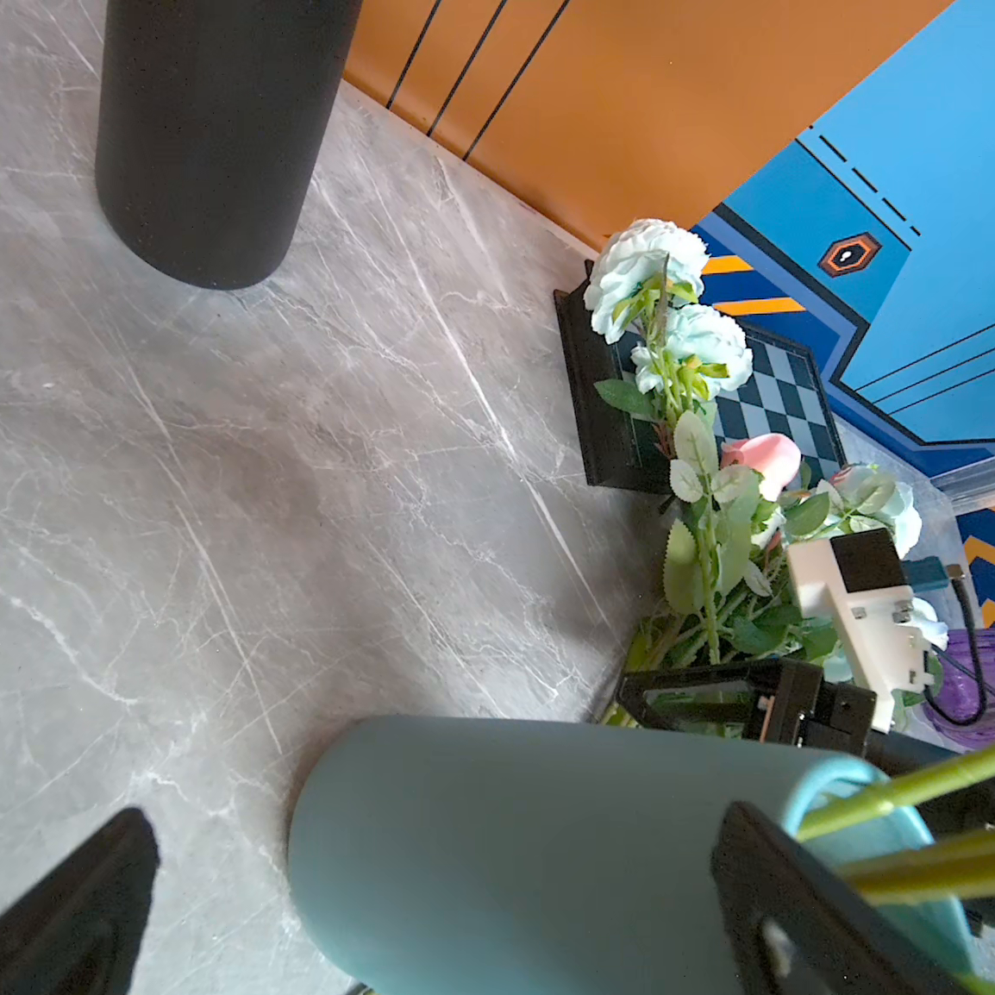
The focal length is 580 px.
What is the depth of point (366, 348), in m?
0.358
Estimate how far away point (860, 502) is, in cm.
46.2
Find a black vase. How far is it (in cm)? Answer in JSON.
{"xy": [219, 73], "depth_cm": 21.9}
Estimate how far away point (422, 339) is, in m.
0.383
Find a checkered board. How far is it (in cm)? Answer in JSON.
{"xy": [777, 400], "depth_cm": 52.9}
